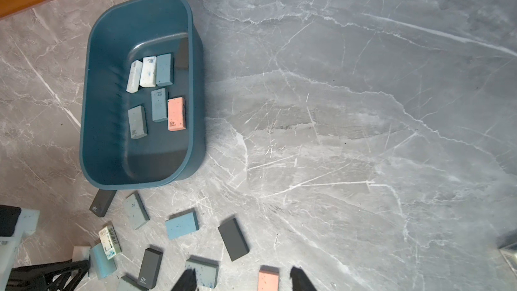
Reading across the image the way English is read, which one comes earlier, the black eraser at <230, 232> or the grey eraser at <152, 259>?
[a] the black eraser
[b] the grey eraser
b
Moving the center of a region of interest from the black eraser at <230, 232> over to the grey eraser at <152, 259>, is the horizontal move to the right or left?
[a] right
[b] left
b
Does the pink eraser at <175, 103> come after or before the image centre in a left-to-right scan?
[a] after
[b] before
b
